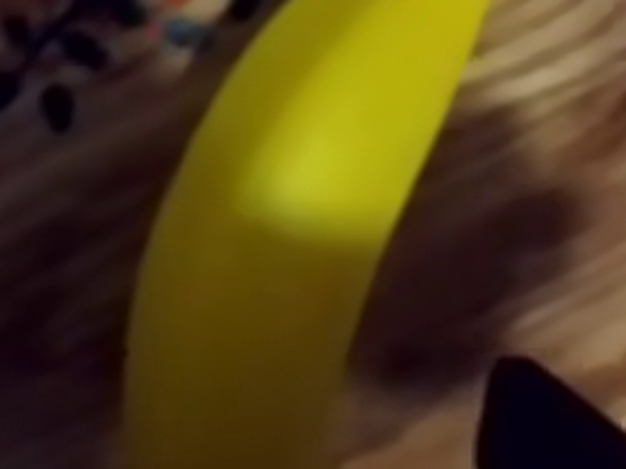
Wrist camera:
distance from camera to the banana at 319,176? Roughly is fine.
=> approximately 4 inches
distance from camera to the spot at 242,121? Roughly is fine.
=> approximately 4 inches
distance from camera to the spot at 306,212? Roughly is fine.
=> approximately 4 inches
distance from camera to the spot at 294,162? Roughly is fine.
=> approximately 4 inches
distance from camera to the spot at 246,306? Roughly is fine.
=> approximately 4 inches
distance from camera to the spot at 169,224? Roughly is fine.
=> approximately 5 inches
